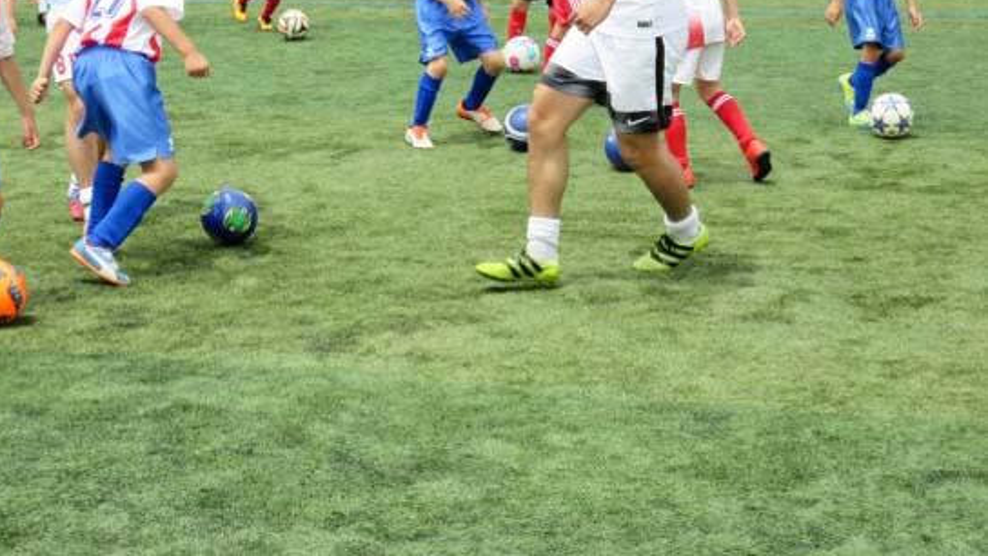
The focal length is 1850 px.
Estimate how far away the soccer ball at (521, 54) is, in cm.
1329.7
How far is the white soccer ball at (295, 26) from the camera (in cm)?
1601.6
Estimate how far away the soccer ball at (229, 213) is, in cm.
853.9
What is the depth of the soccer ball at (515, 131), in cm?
1085.2
